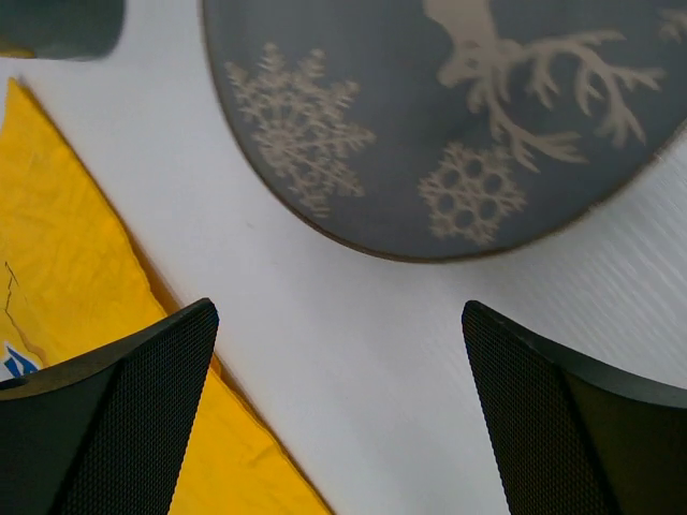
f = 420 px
Input: To bring the glossy dark handled mug at column 46, row 29 to the middle of the view, should the image content be dragged right or left?
Output: Right.
Input: If this photo were mirrored horizontally, on which side of the glossy dark handled mug at column 46, row 29 would the gripper appear, right or left?
Output: Left.
